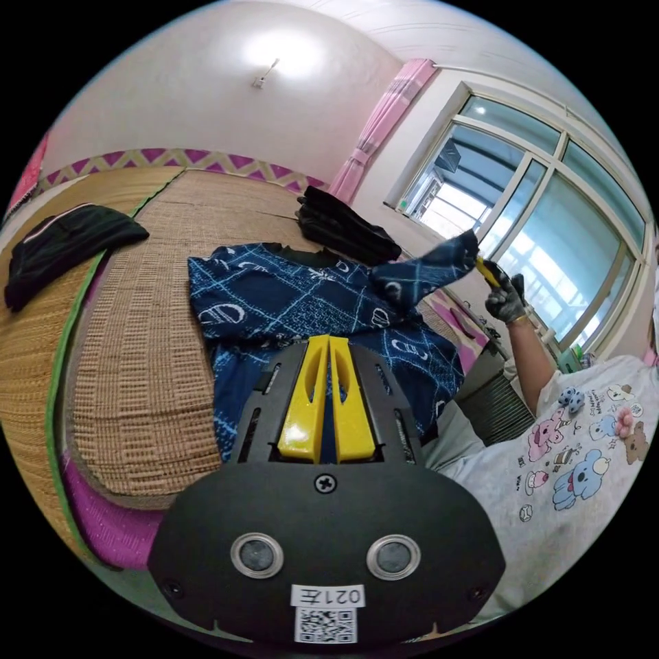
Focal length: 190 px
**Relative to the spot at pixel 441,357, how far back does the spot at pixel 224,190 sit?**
34.9 centimetres more distance.

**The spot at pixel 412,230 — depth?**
Looks like 157.1 centimetres.

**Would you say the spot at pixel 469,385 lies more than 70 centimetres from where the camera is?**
yes

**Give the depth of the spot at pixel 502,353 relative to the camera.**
Looks like 111.4 centimetres.

